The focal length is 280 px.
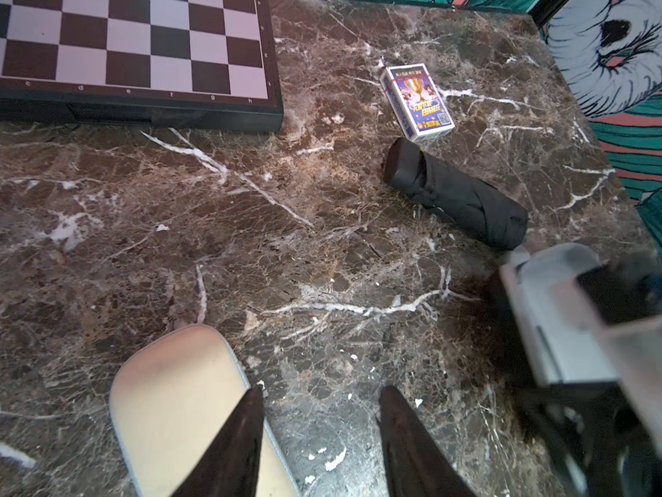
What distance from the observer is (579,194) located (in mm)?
421

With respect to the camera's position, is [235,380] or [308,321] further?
[308,321]

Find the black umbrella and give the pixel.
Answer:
(456, 197)

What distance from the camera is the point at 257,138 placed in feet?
0.903

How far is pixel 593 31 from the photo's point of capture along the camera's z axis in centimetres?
51.6

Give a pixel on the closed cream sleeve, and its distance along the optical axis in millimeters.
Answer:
[176, 387], 163 millimeters

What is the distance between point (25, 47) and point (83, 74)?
0.139ft

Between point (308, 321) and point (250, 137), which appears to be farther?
point (250, 137)

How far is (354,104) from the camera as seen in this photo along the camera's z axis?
329 millimetres

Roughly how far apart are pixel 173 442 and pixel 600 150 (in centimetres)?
66.2

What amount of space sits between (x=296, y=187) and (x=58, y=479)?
0.258 m

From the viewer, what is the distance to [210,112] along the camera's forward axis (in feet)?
0.788

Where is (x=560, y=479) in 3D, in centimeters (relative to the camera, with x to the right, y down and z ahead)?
(21.8, 20.6, 28.4)

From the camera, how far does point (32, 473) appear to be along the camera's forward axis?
0.164m

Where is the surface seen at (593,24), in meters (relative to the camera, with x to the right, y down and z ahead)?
(0.469, -0.377, 0.514)

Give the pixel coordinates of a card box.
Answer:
(418, 100)

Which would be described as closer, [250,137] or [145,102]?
[145,102]

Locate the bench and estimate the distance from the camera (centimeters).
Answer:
[142,236], 21.8 centimeters

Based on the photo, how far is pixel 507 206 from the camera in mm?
303

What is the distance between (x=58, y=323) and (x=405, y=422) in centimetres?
23.7

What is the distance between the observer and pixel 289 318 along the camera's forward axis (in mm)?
239
